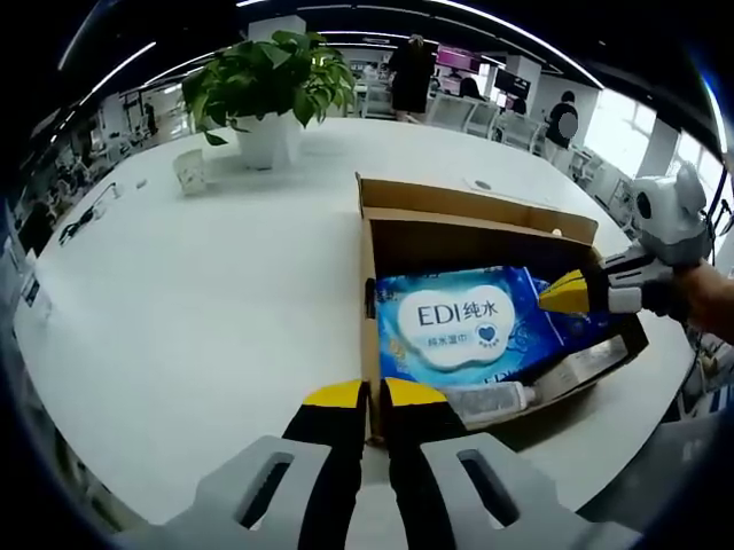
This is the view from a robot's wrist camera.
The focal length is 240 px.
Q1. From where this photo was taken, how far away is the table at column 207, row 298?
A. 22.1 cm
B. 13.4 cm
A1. A.

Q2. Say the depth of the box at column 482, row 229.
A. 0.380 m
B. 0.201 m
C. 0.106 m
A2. B.

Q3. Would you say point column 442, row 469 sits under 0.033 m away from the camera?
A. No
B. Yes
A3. A.

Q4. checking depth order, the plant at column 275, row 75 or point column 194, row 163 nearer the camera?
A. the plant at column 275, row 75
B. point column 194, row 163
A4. A.

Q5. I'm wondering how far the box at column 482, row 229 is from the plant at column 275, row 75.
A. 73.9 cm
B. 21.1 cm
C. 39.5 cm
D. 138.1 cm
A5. C.

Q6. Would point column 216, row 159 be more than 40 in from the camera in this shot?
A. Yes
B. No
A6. B.

